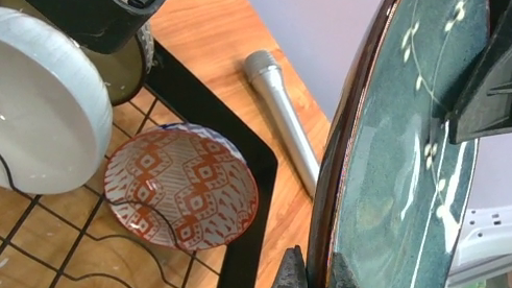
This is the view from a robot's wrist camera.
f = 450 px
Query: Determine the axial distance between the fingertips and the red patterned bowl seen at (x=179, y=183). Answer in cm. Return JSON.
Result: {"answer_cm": 18.4}
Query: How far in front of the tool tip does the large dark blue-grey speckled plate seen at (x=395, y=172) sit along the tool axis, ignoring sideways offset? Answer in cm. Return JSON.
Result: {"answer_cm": 4.1}
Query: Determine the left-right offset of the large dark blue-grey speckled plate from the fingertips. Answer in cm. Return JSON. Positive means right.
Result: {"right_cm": 2.9}
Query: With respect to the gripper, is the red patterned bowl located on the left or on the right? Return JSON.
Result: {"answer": "left"}
